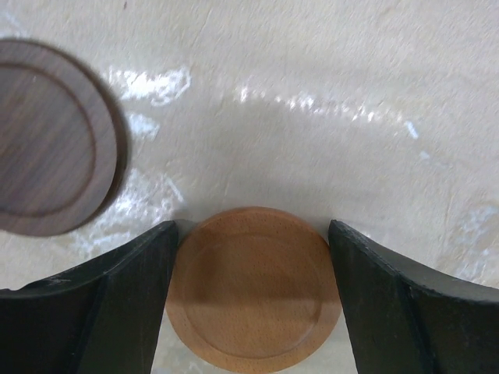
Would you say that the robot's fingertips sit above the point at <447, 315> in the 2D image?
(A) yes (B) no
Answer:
A
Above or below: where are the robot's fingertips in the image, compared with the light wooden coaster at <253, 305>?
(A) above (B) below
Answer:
A
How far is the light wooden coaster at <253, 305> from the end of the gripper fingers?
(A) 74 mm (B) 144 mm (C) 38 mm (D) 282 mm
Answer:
C
